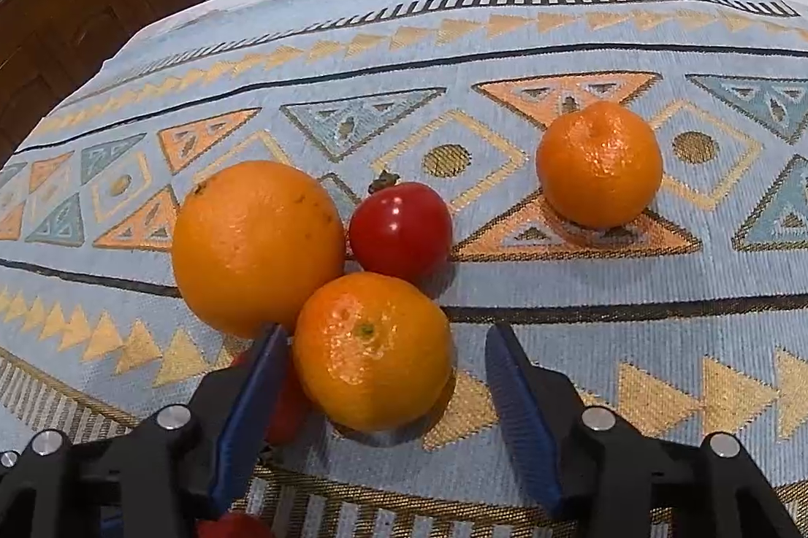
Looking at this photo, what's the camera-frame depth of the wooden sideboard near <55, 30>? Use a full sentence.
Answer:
The z-distance from the camera to the wooden sideboard near <55, 30> is 1.028 m.
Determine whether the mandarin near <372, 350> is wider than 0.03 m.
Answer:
Yes.
